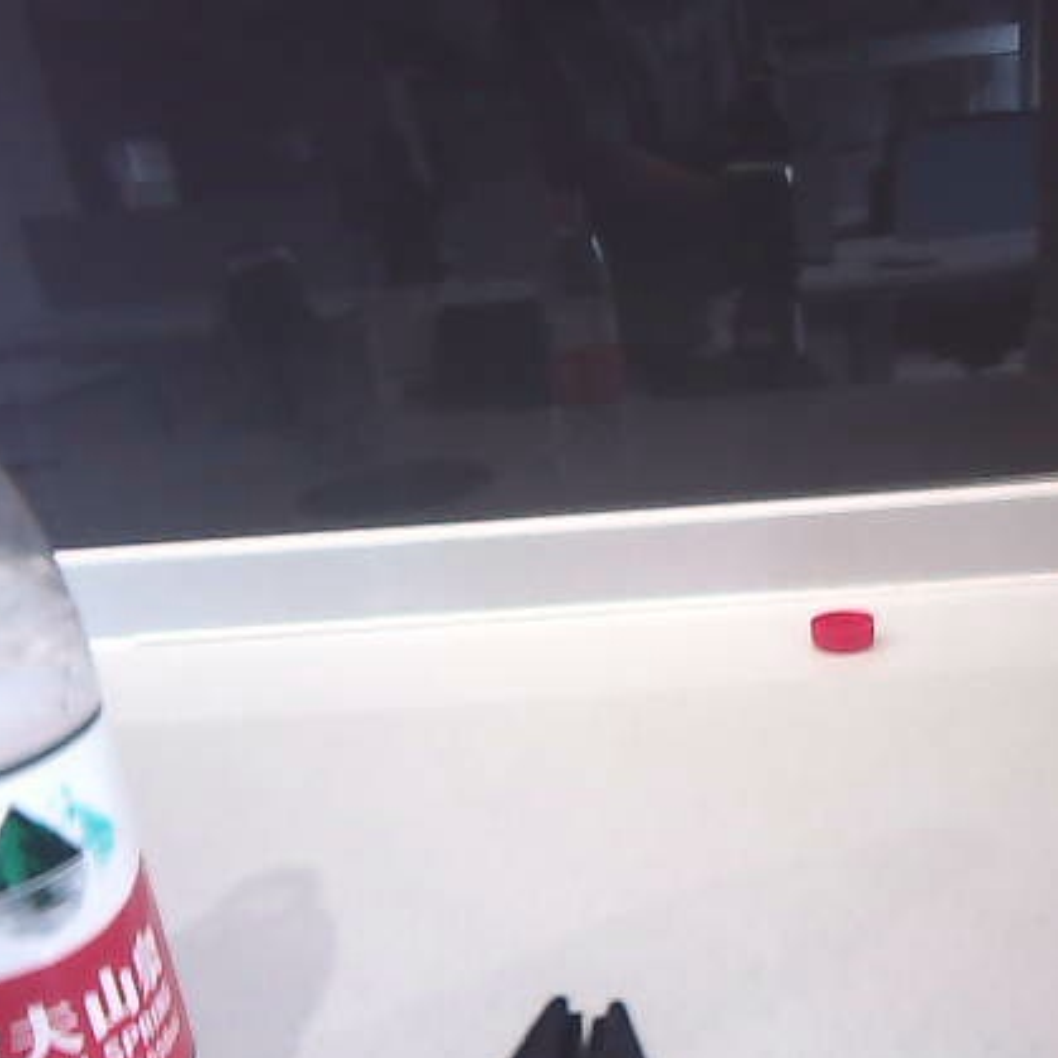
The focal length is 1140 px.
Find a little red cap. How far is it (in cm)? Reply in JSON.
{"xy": [839, 630], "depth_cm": 59.3}
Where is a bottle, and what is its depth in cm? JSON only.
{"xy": [6, 960], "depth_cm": 22.1}
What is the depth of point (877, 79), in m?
0.607
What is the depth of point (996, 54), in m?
0.604
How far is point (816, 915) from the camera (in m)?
0.376
